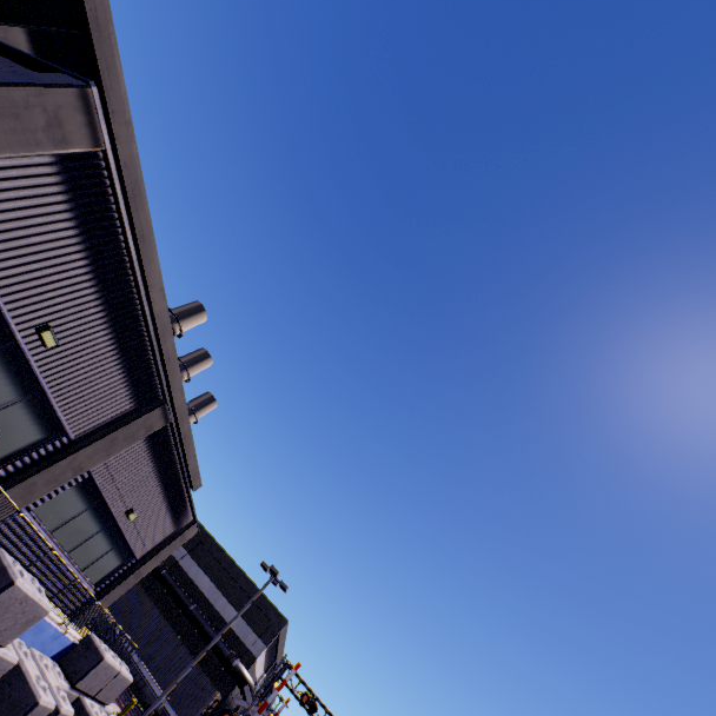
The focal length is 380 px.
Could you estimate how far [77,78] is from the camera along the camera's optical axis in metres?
6.44

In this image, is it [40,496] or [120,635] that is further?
[120,635]

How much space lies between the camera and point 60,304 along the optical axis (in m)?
7.84

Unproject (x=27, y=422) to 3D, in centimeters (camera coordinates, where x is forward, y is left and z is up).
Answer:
(867, 782, -152)

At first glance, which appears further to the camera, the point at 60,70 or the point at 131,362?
the point at 131,362

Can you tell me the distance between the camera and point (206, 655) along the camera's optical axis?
98.6 ft

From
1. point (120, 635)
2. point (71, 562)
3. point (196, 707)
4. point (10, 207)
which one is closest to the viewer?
point (10, 207)

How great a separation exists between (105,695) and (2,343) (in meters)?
13.1

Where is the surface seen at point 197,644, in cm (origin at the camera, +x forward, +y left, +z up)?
(3043, 1333, -2350)

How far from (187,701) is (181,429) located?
59.3 ft

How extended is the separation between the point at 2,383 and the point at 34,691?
7.03 metres

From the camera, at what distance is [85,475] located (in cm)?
1065

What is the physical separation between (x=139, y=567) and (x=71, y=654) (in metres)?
3.67

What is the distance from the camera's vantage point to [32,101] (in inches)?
229

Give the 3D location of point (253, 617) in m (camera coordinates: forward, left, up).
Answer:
(32.50, 9.27, -22.64)

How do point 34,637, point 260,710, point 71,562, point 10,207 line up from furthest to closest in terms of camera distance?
point 260,710 → point 71,562 → point 34,637 → point 10,207

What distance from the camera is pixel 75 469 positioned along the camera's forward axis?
10.0 m

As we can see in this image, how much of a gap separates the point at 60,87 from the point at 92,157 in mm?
1164

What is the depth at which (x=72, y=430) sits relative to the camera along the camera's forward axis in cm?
958

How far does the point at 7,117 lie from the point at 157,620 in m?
33.1

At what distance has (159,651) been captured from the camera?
26.1 m

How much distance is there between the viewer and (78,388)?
912 centimetres

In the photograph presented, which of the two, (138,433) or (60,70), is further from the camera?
(138,433)
